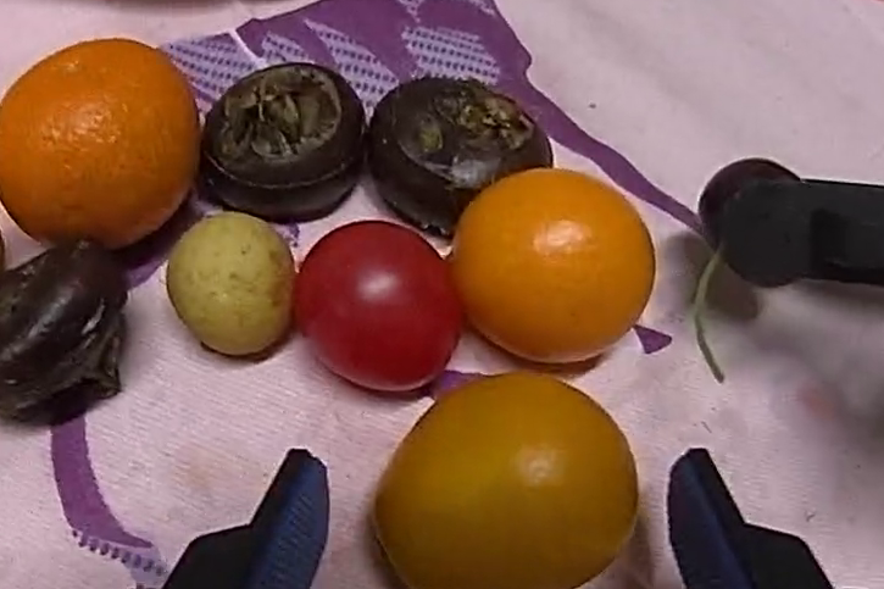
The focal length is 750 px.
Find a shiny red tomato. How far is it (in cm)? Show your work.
Pixel: (377, 304)
Endpoints: (315, 243), (444, 372)
Size in the image = √((444 − 315)² + (372 − 243)²) = 182 px
Actual size ≈ 3.2 cm
Distance = focal length × actual size / size in the image = 750 × 3.2 / 182 = 13.2 cm
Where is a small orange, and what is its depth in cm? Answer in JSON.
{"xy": [505, 487], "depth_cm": 10.1}
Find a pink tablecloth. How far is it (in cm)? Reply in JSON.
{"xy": [752, 54], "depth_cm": 24.5}
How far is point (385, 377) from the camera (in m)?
0.128
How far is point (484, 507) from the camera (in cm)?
10.1
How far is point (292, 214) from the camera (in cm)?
15.5
